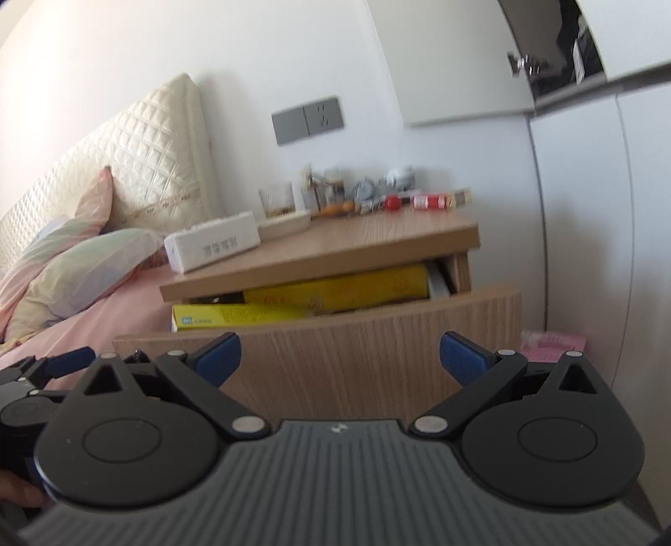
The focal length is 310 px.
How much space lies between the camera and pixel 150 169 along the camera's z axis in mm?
655

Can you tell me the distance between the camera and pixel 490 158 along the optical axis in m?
0.672

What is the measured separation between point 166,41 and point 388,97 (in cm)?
72.1

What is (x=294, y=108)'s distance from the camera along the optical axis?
70.6cm

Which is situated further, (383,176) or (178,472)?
(383,176)

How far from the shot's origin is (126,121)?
25.45 inches

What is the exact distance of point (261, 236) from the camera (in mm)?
519

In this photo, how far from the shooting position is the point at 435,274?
0.392 metres

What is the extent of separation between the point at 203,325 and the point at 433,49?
736mm

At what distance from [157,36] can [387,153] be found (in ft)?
2.757

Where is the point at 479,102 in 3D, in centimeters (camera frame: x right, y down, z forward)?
(32.8, -37.2, 61.6)

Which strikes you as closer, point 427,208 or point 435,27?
point 427,208

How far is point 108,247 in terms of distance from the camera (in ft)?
1.498

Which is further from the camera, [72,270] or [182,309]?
[72,270]

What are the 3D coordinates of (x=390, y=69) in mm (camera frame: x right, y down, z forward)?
(118, -448, 630)

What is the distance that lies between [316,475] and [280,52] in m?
0.859

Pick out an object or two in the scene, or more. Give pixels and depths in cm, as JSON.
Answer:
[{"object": "pink packet", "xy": [554, 340], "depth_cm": 54.0}]

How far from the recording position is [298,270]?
0.327 m
